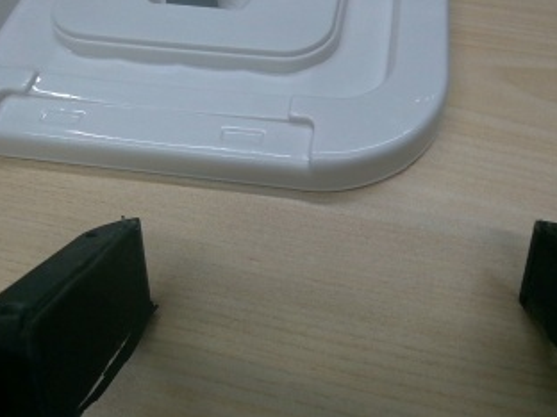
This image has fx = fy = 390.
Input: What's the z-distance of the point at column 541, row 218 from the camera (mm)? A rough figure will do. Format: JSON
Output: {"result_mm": 104}
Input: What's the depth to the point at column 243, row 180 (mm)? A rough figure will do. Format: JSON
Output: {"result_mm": 110}
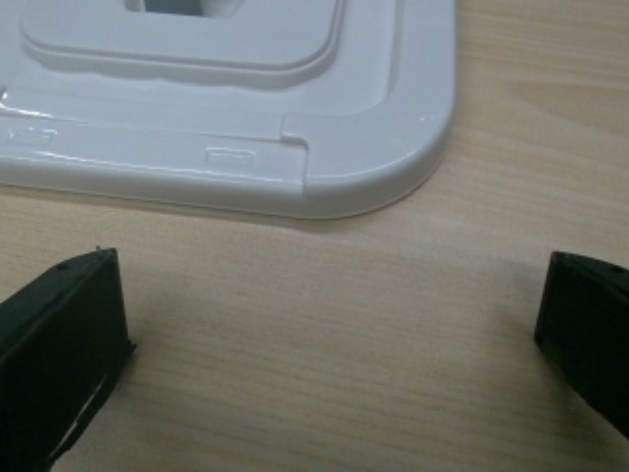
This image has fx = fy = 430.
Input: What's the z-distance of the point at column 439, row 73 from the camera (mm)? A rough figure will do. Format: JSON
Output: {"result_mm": 120}
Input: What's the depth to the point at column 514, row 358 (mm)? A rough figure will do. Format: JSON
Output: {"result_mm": 98}
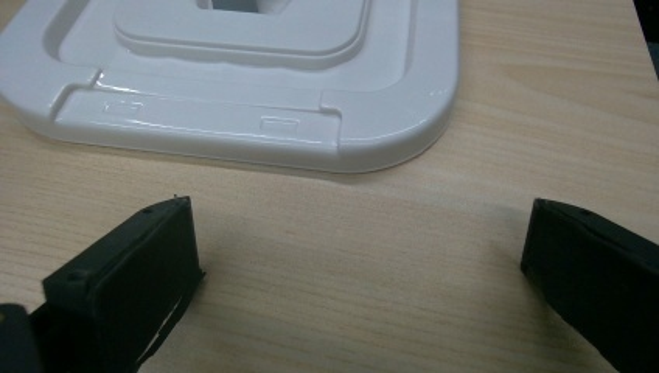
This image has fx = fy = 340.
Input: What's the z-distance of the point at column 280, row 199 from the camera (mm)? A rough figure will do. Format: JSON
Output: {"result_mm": 107}
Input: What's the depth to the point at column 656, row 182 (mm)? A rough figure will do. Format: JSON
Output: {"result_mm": 110}
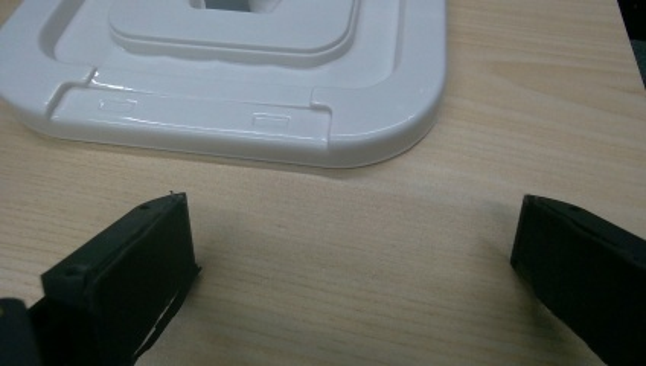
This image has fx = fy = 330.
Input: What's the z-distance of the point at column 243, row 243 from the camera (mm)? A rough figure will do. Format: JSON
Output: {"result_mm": 100}
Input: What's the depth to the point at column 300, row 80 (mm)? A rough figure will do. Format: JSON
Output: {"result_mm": 121}
